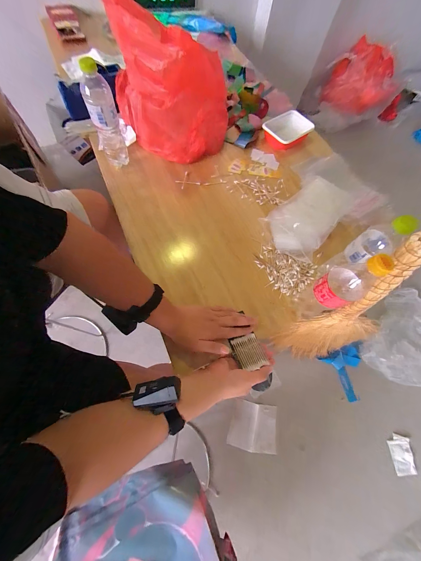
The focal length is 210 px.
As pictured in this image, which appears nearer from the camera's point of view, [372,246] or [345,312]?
[372,246]

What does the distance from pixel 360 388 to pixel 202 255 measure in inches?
37.48

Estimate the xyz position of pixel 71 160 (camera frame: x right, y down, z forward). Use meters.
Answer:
(-0.499, -0.431, 0.759)

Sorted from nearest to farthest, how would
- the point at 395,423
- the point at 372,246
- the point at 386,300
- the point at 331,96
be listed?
1. the point at 372,246
2. the point at 395,423
3. the point at 386,300
4. the point at 331,96

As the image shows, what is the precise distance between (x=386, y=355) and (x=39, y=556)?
4.733 ft

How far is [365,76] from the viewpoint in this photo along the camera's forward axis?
1.49 meters

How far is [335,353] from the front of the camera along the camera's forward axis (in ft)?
3.08

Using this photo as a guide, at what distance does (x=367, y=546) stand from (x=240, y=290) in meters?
1.02

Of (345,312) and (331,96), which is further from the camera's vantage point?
(331,96)

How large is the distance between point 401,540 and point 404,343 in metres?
0.71

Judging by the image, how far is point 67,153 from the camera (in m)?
0.74

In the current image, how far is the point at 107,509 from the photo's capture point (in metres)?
0.41

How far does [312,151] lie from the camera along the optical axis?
0.72 m

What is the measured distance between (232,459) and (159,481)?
0.52 m

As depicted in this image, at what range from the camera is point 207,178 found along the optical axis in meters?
0.64

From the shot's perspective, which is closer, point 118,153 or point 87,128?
point 118,153

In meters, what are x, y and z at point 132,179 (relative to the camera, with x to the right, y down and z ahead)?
(-0.220, -0.286, 0.596)

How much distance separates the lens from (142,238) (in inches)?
21.02

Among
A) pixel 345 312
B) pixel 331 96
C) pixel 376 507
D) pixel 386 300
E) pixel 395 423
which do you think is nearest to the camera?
pixel 345 312

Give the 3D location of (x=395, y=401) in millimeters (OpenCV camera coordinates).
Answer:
(797, 518, 909)

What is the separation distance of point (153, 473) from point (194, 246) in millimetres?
507

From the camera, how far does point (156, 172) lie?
0.62m

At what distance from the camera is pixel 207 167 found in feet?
2.15
